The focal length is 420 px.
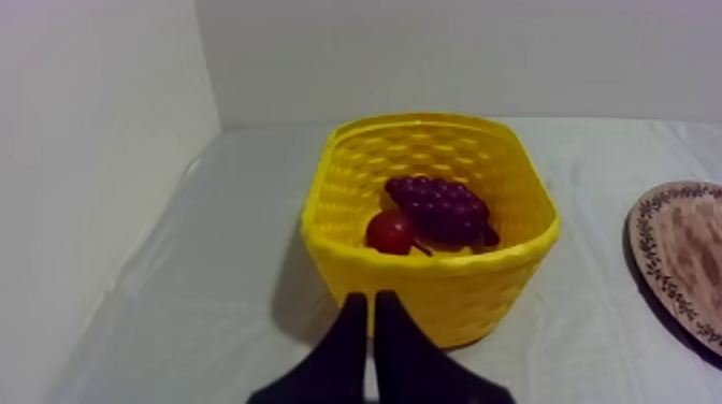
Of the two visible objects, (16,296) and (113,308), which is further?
(113,308)

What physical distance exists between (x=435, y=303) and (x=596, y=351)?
0.16 m

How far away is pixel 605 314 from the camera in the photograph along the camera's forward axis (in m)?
0.33

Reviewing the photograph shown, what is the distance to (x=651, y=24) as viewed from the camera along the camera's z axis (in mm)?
548

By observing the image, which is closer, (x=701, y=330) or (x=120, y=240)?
(x=701, y=330)

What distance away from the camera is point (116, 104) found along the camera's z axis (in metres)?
0.44

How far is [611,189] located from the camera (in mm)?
476

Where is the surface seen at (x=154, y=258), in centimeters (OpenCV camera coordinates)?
(-25.4, 6.5, 46.3)

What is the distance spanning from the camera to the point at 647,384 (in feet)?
0.85

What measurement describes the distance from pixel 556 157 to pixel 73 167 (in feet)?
2.04

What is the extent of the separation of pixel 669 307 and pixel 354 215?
334mm

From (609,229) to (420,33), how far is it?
0.42 m

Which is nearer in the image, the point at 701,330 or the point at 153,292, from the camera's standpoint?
the point at 701,330

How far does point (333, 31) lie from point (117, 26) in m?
0.35

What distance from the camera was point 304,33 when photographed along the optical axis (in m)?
0.65

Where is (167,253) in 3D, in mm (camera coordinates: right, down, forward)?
(-237, 58, 469)

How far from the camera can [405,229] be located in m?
0.39

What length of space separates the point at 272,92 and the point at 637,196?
2.003 feet

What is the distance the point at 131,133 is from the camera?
475mm

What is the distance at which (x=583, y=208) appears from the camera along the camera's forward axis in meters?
0.45

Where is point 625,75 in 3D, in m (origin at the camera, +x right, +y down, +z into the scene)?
(0.477, -0.234, 0.610)

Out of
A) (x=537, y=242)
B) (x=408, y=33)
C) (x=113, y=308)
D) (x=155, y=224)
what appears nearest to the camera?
(x=537, y=242)

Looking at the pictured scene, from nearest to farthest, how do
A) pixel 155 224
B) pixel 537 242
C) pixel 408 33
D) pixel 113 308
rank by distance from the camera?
1. pixel 537 242
2. pixel 113 308
3. pixel 155 224
4. pixel 408 33
